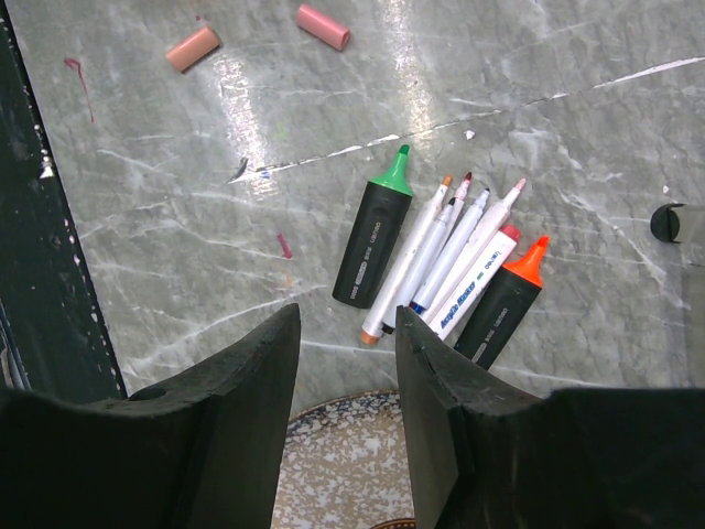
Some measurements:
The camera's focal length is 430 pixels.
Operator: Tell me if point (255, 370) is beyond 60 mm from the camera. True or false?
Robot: true
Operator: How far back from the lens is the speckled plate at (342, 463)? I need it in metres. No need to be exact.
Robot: 0.27 m
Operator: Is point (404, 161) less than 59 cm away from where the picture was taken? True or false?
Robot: true
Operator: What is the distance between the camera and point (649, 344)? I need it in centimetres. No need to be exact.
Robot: 27 cm
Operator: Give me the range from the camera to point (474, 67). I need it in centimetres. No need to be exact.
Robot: 25 cm
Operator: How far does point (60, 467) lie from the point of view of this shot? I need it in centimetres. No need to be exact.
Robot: 4 cm
